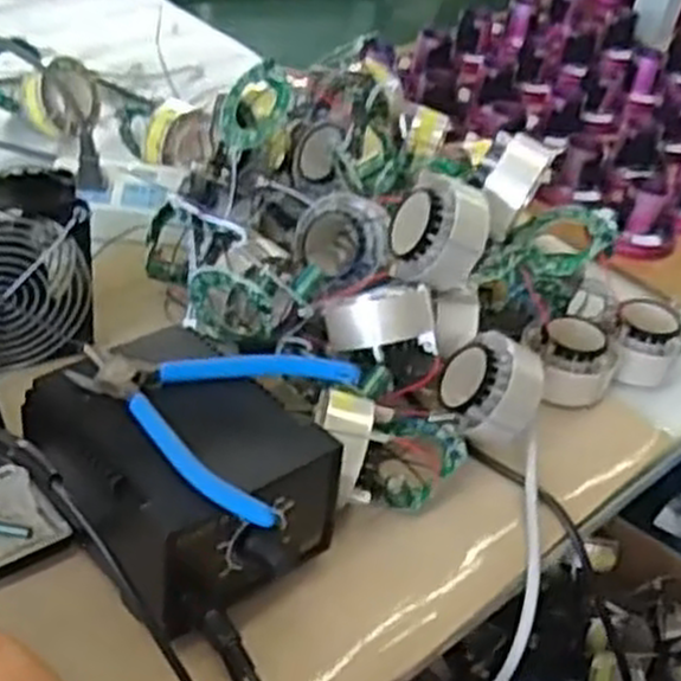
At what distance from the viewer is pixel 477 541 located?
0.595 meters

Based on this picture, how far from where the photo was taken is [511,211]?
2.147 ft

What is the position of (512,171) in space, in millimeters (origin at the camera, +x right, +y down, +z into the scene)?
(110, -105, 650)

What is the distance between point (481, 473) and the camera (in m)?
0.595

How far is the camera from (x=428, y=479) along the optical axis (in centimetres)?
56.2

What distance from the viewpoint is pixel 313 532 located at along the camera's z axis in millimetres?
501

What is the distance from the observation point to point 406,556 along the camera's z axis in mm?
573

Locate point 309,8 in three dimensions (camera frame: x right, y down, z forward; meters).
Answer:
(-0.050, -0.447, 1.392)

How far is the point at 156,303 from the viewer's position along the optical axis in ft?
2.271

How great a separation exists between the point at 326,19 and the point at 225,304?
89.0 cm

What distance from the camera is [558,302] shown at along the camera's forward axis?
691mm

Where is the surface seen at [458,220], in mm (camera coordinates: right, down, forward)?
(70, -68, 597)

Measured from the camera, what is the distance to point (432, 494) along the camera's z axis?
22.13 inches

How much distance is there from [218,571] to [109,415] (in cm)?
9.8
